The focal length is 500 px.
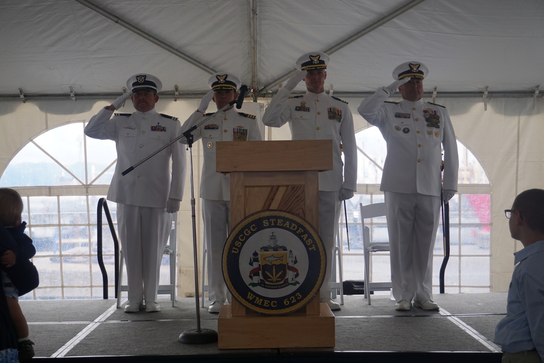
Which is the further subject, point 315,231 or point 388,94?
point 388,94

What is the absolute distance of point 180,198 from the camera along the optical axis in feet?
12.4

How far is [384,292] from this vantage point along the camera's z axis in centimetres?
770

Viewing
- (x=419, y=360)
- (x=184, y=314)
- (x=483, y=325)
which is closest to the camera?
(x=419, y=360)

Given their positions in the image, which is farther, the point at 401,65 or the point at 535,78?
the point at 535,78

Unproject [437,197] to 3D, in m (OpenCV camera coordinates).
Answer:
(1.20, 0.12, 3.63)

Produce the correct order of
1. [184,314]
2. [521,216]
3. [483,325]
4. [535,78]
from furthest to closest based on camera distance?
[535,78]
[184,314]
[483,325]
[521,216]

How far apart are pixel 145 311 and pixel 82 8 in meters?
2.56

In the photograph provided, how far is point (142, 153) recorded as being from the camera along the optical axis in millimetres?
3762

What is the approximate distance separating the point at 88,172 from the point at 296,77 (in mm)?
3842

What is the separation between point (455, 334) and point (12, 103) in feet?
17.1

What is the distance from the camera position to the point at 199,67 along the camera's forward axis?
17.3 ft

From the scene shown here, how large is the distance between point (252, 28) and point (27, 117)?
293cm

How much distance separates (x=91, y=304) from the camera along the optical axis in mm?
4035

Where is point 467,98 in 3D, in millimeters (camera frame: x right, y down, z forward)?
(2226, -944, 5742)

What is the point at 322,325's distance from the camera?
2.39 metres

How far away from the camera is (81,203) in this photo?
20.4 feet

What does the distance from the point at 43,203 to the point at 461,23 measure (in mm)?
5090

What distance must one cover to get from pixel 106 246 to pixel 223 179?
372 cm

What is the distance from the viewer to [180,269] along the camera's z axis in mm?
6035

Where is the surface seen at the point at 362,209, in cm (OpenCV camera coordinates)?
(81, 25, 451)

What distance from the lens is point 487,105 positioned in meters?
5.77

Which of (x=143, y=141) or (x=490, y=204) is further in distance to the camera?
(x=490, y=204)
